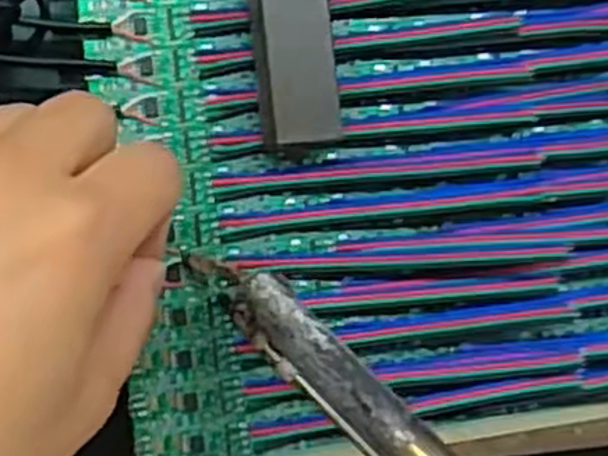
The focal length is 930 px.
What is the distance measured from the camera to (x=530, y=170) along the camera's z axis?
28.9 cm

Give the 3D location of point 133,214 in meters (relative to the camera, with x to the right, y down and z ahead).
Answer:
(-0.037, -0.003, 0.202)

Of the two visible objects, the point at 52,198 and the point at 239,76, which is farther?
the point at 239,76

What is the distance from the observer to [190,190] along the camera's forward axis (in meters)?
0.267

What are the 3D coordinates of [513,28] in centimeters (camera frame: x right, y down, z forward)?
(6.2, -6.0, 29.0)

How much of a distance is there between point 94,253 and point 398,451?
0.086 m

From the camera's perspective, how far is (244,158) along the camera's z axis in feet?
0.889

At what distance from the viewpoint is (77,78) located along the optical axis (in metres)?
0.259

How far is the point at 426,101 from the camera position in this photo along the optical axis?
0.286 m

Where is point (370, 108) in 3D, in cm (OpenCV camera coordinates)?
(1.9, -3.6, 28.1)

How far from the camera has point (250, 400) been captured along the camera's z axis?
0.269 m

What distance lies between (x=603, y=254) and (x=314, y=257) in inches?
3.38

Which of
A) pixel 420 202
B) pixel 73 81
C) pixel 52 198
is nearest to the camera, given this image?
pixel 52 198

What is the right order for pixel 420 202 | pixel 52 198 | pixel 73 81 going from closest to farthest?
pixel 52 198
pixel 73 81
pixel 420 202

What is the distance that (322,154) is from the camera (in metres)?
0.277

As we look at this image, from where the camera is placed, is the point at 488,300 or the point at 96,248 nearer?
the point at 96,248

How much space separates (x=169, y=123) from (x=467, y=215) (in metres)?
0.093

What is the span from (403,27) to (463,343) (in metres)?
0.095

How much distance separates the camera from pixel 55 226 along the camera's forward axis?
0.609ft

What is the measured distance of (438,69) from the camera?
28.7 centimetres

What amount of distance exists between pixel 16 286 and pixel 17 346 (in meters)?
0.012

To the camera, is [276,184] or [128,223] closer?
[128,223]

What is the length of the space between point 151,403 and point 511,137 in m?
0.133
